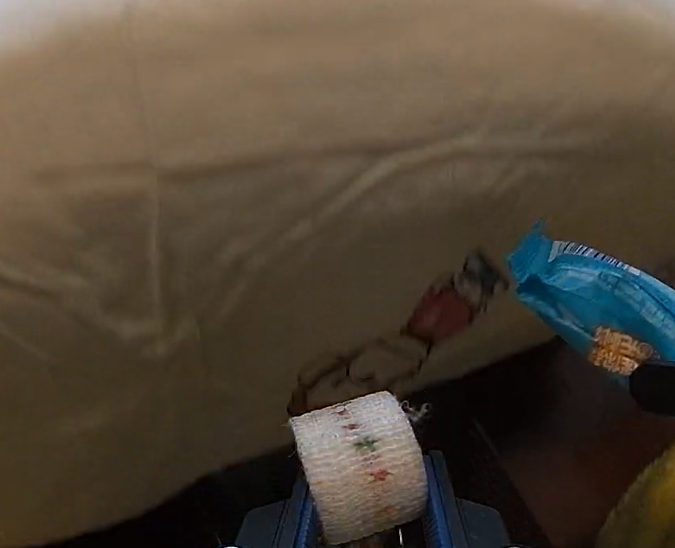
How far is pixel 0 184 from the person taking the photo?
10.3 centimetres

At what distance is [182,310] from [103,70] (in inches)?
2.88

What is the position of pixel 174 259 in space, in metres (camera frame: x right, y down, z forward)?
(-0.045, -0.005, 0.132)

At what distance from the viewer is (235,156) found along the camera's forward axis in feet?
0.417

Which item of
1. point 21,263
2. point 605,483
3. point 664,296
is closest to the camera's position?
point 21,263

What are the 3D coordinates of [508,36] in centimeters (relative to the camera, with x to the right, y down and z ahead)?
(5.8, -8.7, 15.3)

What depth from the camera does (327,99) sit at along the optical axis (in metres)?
0.134

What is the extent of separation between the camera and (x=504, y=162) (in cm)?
16.7

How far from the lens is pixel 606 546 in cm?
28.1

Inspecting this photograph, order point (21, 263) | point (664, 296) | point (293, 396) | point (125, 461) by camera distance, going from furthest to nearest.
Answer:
1. point (293, 396)
2. point (125, 461)
3. point (664, 296)
4. point (21, 263)

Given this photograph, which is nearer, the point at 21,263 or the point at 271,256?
the point at 21,263

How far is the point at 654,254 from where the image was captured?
0.287 m

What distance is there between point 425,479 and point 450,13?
0.143m

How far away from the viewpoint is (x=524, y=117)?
0.529 feet

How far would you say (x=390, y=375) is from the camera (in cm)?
24.3

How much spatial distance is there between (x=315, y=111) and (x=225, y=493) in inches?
9.51

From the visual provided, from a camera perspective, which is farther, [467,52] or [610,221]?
[610,221]

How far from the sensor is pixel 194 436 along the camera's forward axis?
0.635 ft

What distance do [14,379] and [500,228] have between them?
0.182 metres

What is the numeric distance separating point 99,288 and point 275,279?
54mm

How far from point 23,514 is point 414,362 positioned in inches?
8.06

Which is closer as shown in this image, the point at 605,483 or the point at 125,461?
the point at 125,461

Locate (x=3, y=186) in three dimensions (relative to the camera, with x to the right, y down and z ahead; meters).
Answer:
(-0.085, -0.025, 0.103)
